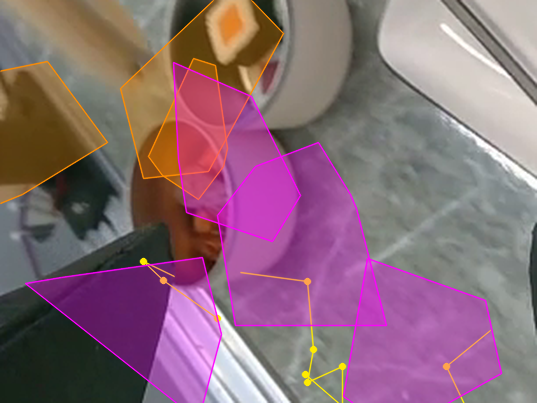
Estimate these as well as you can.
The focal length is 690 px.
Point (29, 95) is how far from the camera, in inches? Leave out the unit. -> 28.8
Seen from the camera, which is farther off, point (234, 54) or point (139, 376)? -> point (234, 54)
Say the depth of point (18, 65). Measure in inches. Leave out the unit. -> 30.0
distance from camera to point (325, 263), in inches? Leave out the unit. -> 18.4
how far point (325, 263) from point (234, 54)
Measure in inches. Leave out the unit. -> 5.9
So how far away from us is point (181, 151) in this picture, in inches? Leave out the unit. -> 20.5
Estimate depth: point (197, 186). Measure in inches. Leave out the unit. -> 19.8
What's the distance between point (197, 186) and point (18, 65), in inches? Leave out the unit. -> 14.1
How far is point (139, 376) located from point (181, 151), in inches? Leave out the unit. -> 15.5
